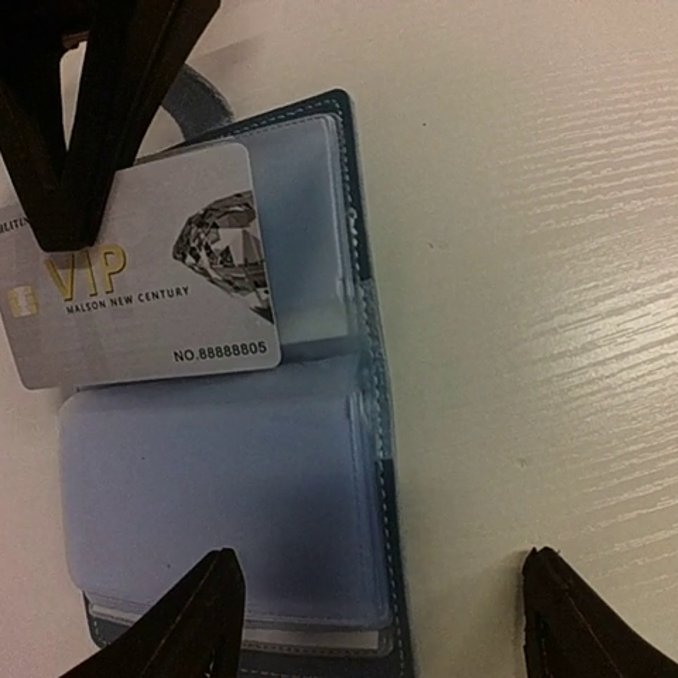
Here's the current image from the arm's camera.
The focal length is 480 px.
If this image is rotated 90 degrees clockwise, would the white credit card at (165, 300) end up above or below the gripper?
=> Above
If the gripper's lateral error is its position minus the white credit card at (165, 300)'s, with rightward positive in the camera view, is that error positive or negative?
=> Positive
